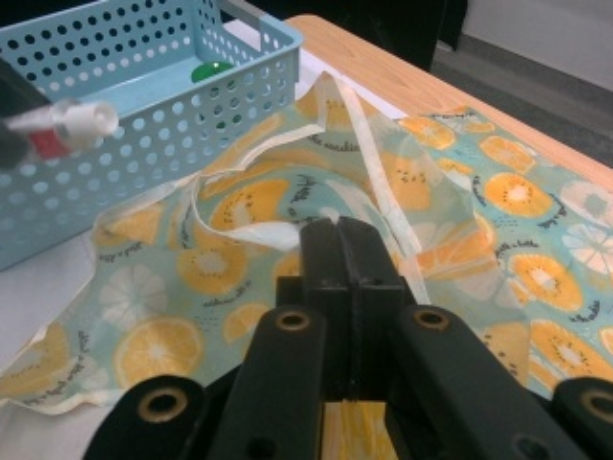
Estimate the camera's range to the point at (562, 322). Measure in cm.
Close to 24.7 cm.
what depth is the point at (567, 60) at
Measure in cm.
Approximately 148.9 cm.
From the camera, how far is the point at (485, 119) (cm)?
40.3 cm, roughly.
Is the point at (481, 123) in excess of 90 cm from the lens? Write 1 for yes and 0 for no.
0
